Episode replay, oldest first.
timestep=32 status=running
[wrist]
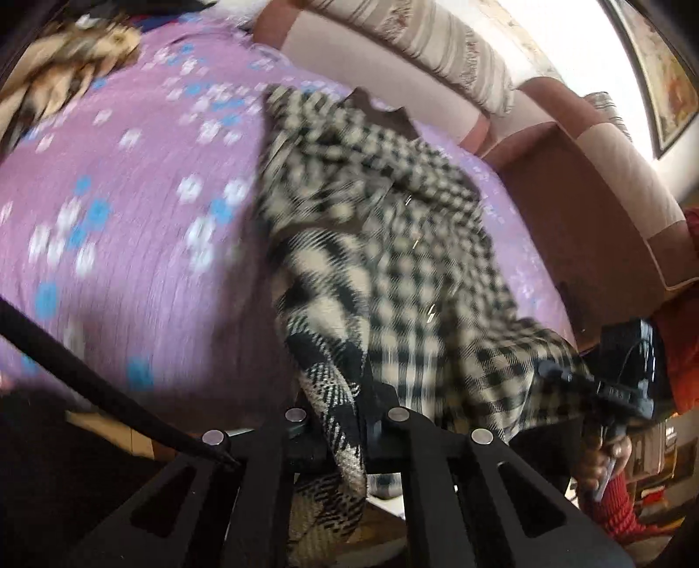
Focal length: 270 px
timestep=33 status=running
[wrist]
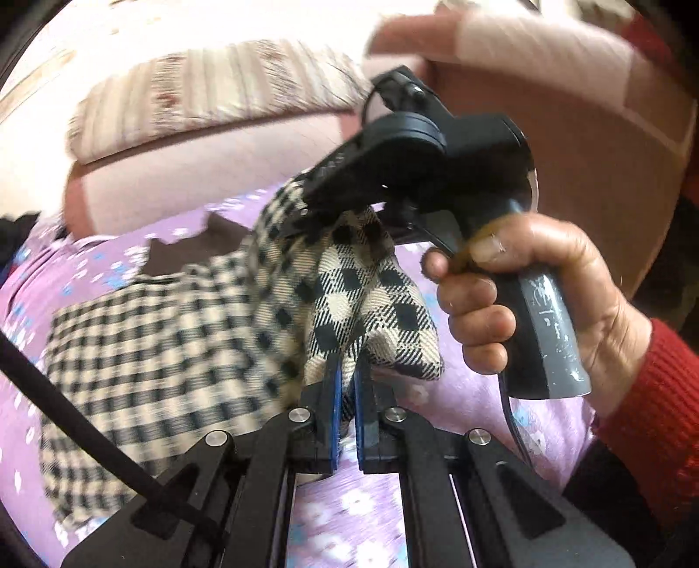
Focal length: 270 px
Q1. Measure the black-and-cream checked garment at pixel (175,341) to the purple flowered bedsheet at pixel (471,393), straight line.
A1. 27.1 cm.

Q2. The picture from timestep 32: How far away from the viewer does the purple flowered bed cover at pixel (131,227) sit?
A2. 15.3 cm.

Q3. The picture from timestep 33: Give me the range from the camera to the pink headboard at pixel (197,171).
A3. 47.0 cm.

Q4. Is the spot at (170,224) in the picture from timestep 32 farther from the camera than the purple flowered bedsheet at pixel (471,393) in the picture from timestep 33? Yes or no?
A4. No.

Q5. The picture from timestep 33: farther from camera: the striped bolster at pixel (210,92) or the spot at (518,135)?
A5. The striped bolster at pixel (210,92).

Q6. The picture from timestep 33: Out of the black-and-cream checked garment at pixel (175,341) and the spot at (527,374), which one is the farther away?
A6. The black-and-cream checked garment at pixel (175,341).

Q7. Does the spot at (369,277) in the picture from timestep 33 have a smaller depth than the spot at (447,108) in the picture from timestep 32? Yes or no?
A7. Yes.

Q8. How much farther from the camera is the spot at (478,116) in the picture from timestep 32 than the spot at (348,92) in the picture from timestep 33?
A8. 13.0 cm.

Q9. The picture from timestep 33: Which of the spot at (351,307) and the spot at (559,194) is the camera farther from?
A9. The spot at (559,194).

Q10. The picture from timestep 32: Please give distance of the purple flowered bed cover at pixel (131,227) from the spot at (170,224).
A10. 3.4 cm.

